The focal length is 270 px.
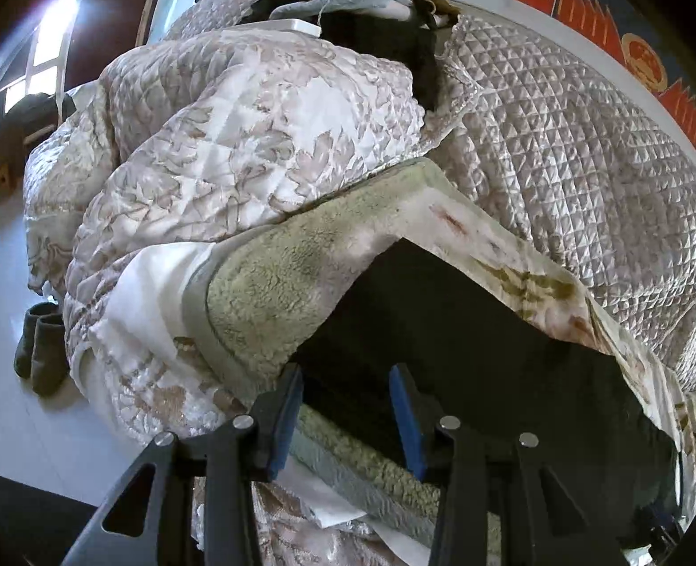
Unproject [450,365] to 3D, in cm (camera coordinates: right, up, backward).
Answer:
(6.2, -4.9, -15.1)

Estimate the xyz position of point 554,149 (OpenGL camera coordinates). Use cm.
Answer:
(39.7, 26.4, -36.8)

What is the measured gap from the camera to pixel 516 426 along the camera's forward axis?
0.135 meters

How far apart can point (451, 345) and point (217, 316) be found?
0.140 metres

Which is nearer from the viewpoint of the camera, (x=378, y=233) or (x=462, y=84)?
(x=378, y=233)

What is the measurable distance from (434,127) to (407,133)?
11.4cm

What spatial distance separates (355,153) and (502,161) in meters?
0.331

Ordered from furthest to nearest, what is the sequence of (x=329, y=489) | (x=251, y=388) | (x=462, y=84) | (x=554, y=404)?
1. (x=462, y=84)
2. (x=554, y=404)
3. (x=251, y=388)
4. (x=329, y=489)

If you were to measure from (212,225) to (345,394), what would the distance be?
156 millimetres

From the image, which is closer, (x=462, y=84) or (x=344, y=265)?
(x=344, y=265)

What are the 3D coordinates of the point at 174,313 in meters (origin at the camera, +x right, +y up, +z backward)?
(-0.092, -0.015, -0.123)

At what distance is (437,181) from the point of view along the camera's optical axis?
1.360ft

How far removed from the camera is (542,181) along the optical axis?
395 millimetres

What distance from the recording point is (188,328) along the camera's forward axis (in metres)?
0.122

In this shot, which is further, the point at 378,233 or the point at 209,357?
the point at 378,233

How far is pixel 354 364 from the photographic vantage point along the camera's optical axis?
0.132 metres

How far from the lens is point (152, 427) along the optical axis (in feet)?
0.300

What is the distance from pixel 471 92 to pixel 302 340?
0.519 m

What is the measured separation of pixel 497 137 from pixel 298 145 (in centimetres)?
41.1

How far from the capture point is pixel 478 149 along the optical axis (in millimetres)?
422

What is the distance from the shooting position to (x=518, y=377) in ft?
0.544

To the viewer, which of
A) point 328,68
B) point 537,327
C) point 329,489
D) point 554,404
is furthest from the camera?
point 537,327

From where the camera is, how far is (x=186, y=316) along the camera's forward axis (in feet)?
0.409
